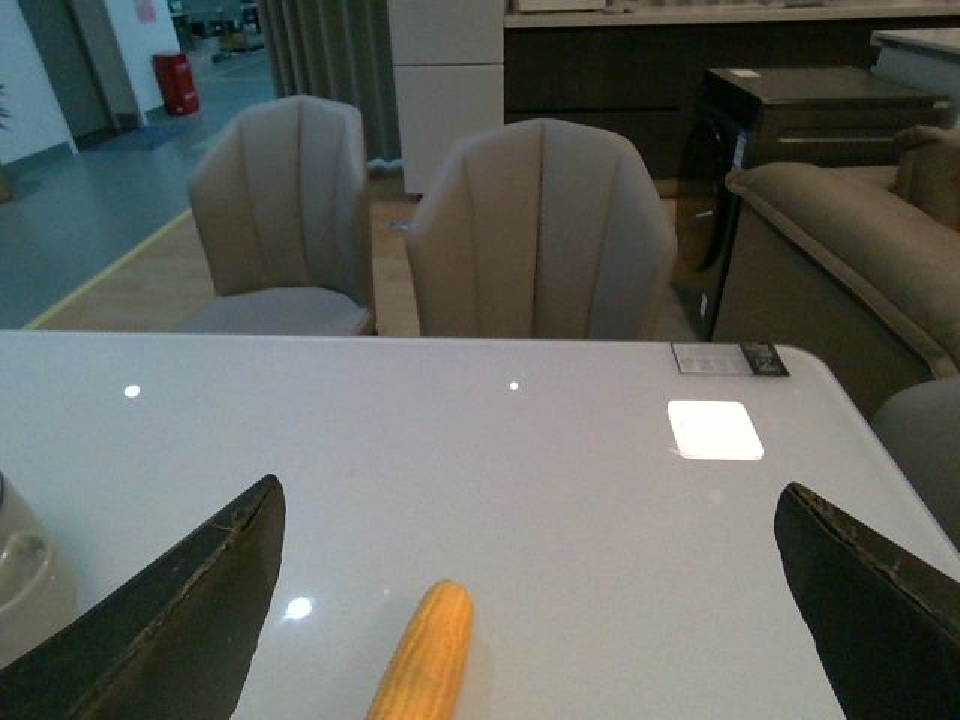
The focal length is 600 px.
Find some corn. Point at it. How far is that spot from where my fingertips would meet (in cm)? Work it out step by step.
Where the fingertips would meet: pixel (527, 501), depth ≈ 10.0 cm
Corn: pixel (423, 654), depth ≈ 37.2 cm
Ahead = object depth − fingertip depth = 37.2 − 10.0 = 27.2 cm
Right of the fingertips ≈ -4.3 cm
Down from the fingertips ≈ 15.8 cm
Straight-line distance = √(ahead² + right² + down²) = √(27.2² + (-4.3)² + 15.8²) = 31.7 cm
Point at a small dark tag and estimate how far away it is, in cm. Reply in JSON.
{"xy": [728, 359], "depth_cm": 78.5}
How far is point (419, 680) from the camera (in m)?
0.35
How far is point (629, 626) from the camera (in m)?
0.46
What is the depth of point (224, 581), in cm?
7.9
